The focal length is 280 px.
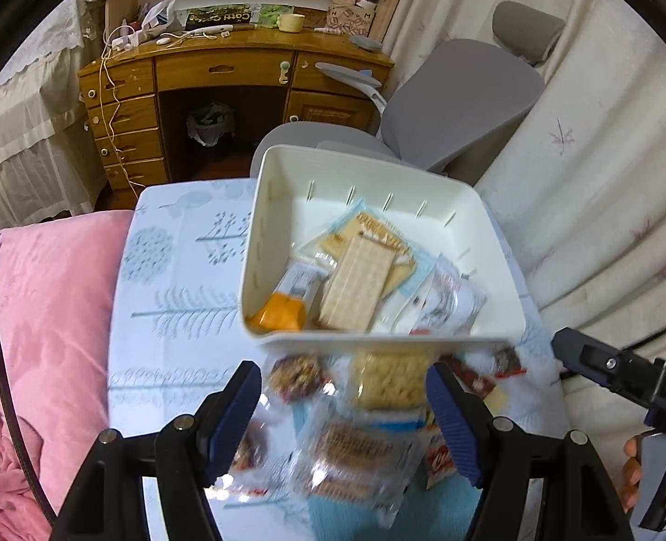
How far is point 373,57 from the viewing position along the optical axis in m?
0.800

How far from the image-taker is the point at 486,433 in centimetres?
6.5

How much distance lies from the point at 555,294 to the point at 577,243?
103mm

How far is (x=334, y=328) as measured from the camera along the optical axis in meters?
0.306

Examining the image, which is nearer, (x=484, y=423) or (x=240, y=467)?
(x=484, y=423)

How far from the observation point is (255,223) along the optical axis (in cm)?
28.6

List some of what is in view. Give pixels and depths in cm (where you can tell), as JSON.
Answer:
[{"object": "cracker pack", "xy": [355, 285], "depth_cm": 31.9}, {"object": "bin", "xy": [268, 202]}, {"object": "orange-ended bar", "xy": [279, 311], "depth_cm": 25.5}]

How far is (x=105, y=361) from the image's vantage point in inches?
13.92

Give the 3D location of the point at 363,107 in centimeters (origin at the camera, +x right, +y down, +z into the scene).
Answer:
(11.1, -63.6, 97.1)

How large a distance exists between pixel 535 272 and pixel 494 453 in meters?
0.514

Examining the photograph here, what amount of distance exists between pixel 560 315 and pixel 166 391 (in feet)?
1.943

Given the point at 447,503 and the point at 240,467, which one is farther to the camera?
the point at 447,503

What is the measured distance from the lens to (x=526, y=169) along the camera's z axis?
438 millimetres

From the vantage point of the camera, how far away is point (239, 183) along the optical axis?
40.9cm

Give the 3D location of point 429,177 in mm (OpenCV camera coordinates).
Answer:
(140, -138, 385)

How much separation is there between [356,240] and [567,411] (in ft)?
1.571

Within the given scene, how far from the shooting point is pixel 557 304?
38.5cm

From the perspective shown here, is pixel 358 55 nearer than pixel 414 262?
No
